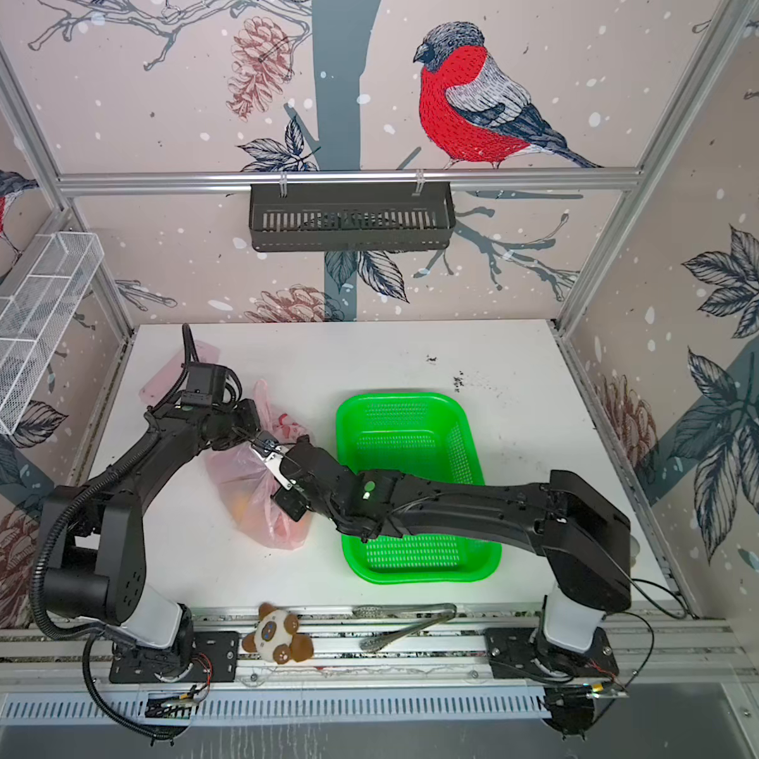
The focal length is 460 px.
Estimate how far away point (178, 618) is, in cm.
65.2
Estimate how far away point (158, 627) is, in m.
0.604
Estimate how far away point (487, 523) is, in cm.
49.8
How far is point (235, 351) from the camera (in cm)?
121.4
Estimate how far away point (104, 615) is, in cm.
44.4
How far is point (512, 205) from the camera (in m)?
1.040
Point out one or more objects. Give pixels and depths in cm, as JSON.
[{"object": "orange fruit in bag", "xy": [239, 509], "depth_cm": 85.9}, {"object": "panda plush toy", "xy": [276, 637], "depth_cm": 73.8}, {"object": "metal tongs on rail", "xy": [374, 611], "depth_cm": 80.4}, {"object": "aluminium horizontal frame bar", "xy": [276, 178], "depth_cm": 94.0}]
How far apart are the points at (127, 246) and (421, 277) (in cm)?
73.7
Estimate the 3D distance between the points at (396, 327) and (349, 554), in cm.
66.5
